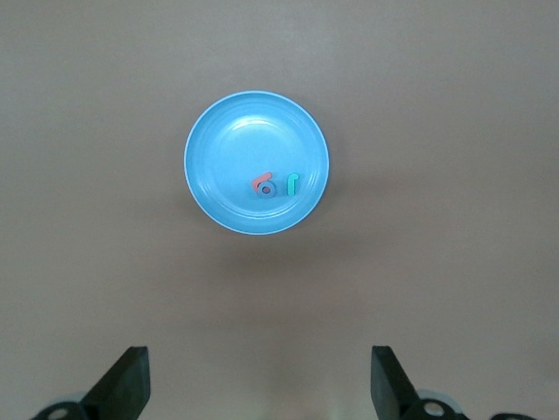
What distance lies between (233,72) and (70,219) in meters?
0.32

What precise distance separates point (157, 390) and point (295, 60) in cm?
56.5

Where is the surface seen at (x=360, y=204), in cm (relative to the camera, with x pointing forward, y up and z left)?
(55.2, 0.8, -11.9)

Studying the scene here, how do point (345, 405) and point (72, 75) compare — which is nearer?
point (72, 75)

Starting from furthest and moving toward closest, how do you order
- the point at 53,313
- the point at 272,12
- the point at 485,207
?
the point at 53,313
the point at 485,207
the point at 272,12

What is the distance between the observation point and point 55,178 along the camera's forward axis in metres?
0.54

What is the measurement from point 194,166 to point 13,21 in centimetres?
29.4

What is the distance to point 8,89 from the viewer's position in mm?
512

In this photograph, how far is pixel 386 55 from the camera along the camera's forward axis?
501 millimetres

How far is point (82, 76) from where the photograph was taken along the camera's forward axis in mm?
508

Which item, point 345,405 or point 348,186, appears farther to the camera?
point 345,405

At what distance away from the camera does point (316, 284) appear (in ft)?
1.91

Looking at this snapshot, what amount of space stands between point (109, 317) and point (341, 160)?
0.43 metres

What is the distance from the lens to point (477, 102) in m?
0.52

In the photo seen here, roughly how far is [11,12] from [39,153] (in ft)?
0.59

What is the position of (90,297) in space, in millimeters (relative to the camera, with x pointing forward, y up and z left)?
(589, -137, 295)

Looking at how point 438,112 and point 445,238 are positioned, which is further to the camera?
point 445,238

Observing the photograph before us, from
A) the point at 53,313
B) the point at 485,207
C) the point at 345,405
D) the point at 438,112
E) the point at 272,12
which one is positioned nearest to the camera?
the point at 272,12

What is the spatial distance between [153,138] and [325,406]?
1.698 ft

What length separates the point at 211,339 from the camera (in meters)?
0.61

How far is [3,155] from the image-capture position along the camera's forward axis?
0.53m

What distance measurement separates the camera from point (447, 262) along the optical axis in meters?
0.57

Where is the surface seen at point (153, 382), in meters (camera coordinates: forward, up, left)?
(0.627, -0.288, 0.210)
